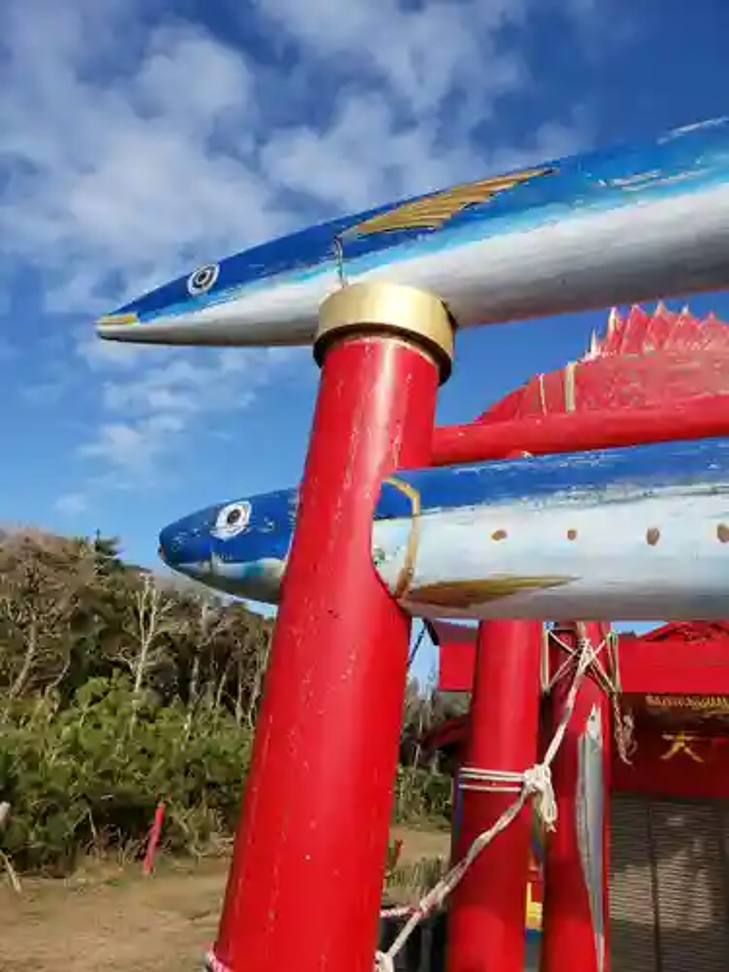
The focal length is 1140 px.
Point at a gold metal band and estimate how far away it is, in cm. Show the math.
Position in the image: (387, 319)
Opposite edges: (319, 312), (453, 329)
Span in the image = sqrt((453 - 319)^2 + (329 - 312)^2) = 135 px
Physical span: about 31.0 cm
Depth = focal length * physical span / span in the image = 1140 * 31.0 / 135 = 261.8 cm
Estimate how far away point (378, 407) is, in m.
2.544
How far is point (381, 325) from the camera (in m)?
2.586
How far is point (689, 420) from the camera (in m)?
2.650
